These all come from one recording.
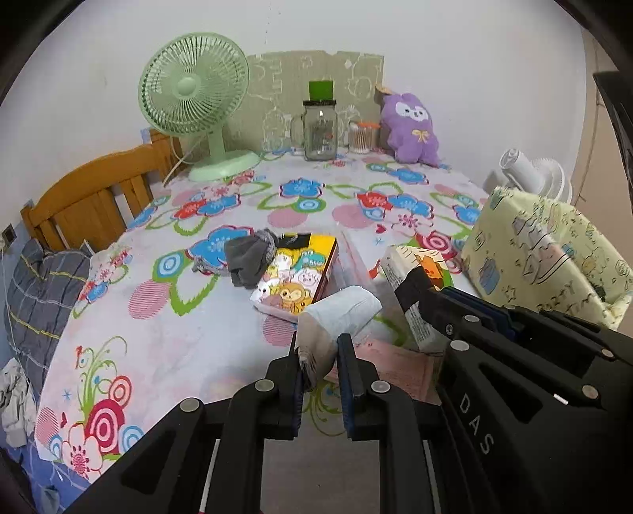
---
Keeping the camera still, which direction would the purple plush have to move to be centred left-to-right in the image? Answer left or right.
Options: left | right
left
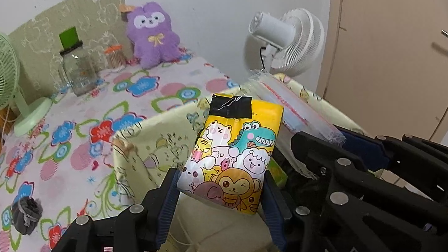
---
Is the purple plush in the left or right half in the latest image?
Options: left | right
left
